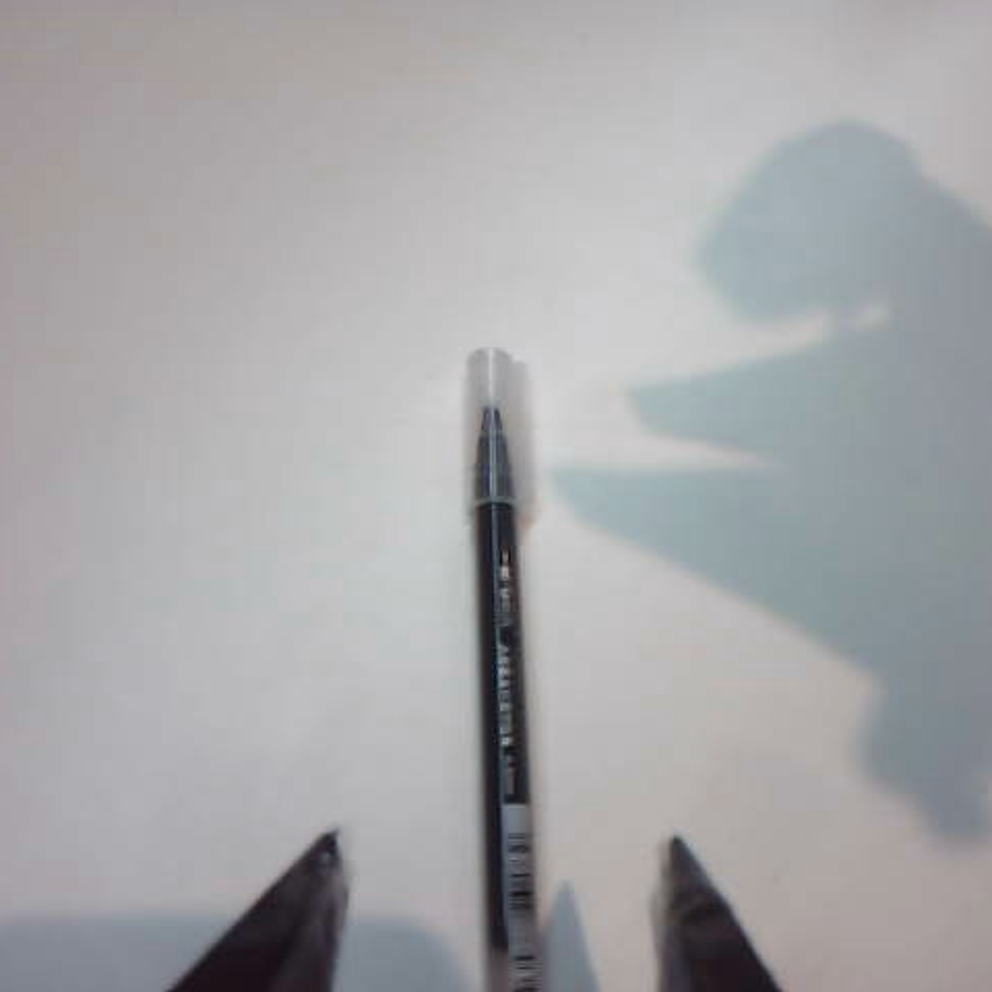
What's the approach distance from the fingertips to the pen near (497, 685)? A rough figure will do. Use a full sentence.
Only counting the approach direction, the pen near (497, 685) is forward of the fingertip plane by 6 centimeters.
